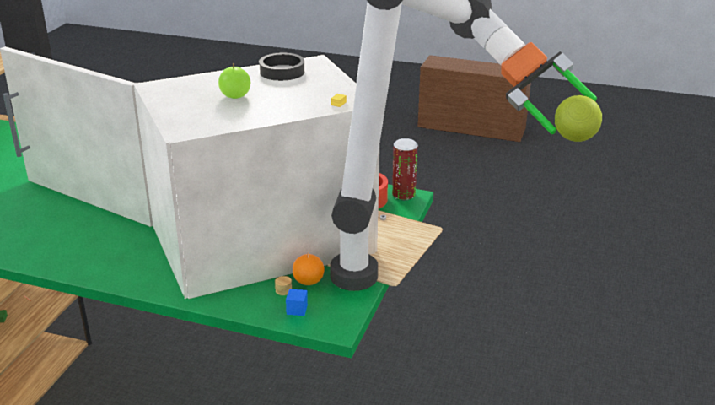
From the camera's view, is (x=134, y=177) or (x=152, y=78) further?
(x=152, y=78)

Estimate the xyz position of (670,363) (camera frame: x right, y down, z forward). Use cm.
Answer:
(105.3, 54.0, 285.5)

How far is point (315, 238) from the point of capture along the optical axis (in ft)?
5.434

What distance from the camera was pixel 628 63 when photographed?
15.910ft

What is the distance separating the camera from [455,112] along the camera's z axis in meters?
4.321

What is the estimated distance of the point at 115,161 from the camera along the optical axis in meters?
1.782

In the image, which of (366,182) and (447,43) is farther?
(447,43)

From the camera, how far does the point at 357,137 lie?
1478 millimetres

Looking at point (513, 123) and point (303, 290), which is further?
point (513, 123)

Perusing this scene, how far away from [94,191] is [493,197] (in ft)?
7.476

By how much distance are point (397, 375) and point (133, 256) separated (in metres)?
1.305

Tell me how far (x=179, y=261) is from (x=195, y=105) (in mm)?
288

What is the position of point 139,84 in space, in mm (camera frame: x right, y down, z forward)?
(-424, -229, 1653)

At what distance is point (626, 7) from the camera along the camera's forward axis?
4.702m

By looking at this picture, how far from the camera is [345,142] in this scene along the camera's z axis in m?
1.579

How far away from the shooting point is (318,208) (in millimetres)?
1625

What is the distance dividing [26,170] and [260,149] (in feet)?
2.473
